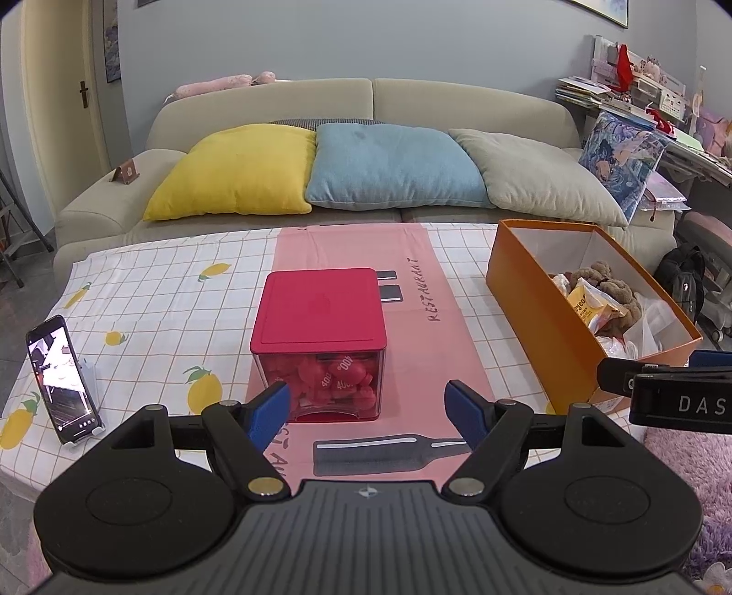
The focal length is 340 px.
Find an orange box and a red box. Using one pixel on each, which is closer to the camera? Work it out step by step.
Orange box: at (565, 354), depth ≈ 34.6 cm
Red box: at (319, 335), depth ≈ 29.7 cm
Depths: 29.7 < 34.6
Closer to the camera: red box
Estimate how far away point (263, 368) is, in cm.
30.0
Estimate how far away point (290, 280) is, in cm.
35.4
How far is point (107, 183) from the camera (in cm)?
83.3
